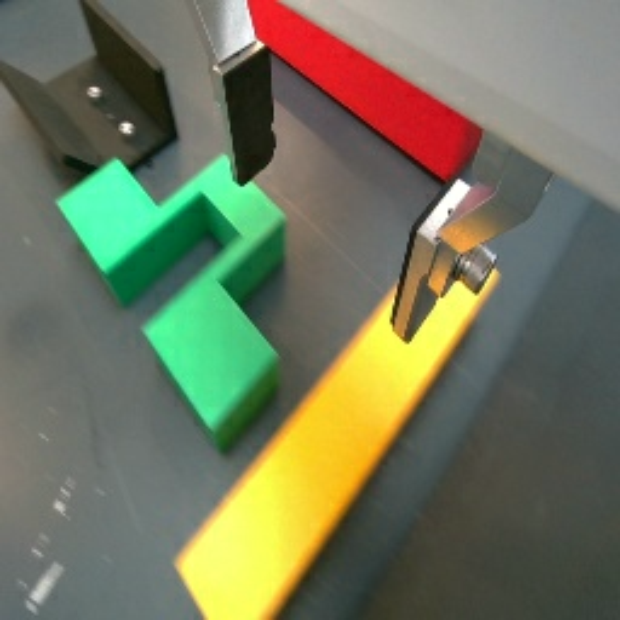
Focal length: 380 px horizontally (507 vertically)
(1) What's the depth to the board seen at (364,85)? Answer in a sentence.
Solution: From the lens, the board seen at (364,85) is about 30.6 centimetres away.
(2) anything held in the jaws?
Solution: No, there's nothing gripped between the fingers.
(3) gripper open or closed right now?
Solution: The gripper is open, with its two fingers spread apart.
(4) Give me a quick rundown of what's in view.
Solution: A two-fingered gripper is over a dark grey surface with a green blocky U-shaped piece and a long flat yellow strip on it. A black bracket with two shiny screws sits at the upper left, and a red object is partly hidden at the top behind the grey body in the upper right.
